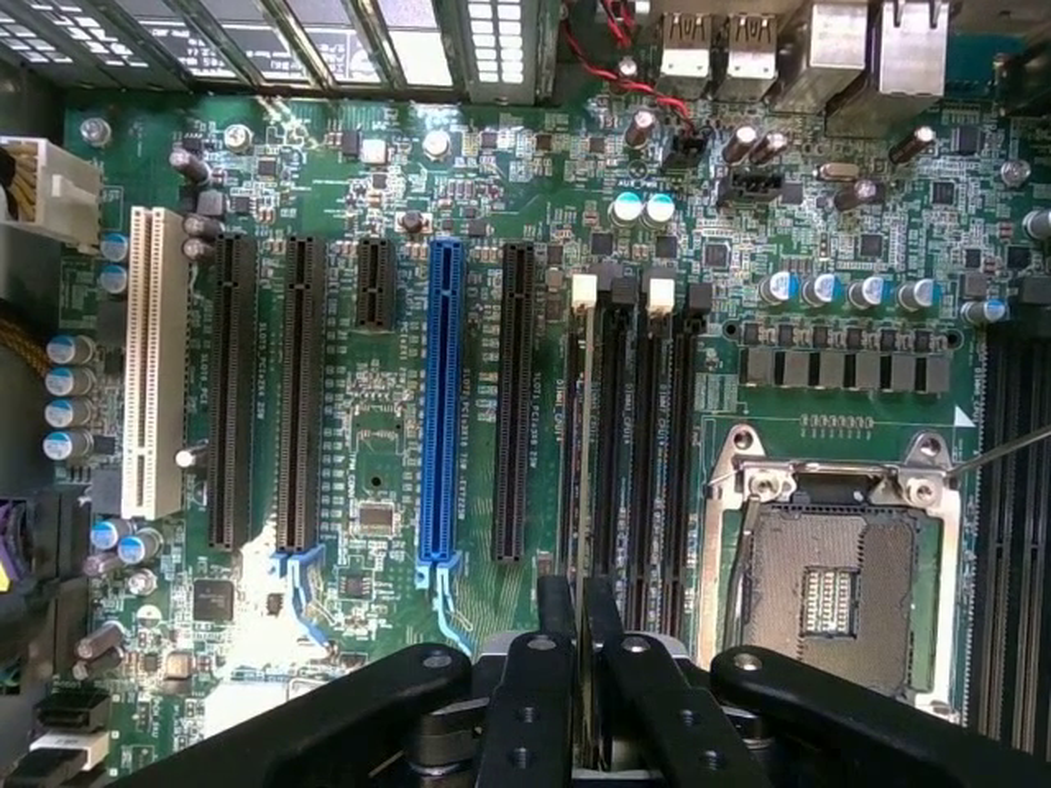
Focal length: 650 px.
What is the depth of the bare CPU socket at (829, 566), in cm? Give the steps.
Real size ≈ 7.7 cm
Edges: (701, 561), (958, 572)
Apparent size = √((958 − 701)² + (572 − 561)²) = 257 px
Distance = focal length × real size ÷ apparent size = 650 × 7.7 ÷ 257 = 19.5 cm
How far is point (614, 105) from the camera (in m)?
0.189
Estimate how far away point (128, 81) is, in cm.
18.3
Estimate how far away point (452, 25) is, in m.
0.148
